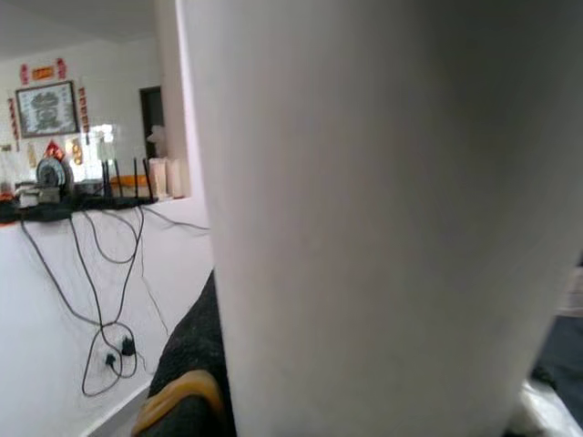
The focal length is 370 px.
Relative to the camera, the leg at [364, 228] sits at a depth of 52 millimetres.
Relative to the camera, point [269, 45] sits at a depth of 49 millimetres.
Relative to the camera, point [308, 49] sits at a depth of 48 millimetres.
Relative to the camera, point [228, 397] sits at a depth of 62 millimetres.
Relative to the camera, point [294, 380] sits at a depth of 58 millimetres.
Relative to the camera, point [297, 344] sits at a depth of 57 millimetres.
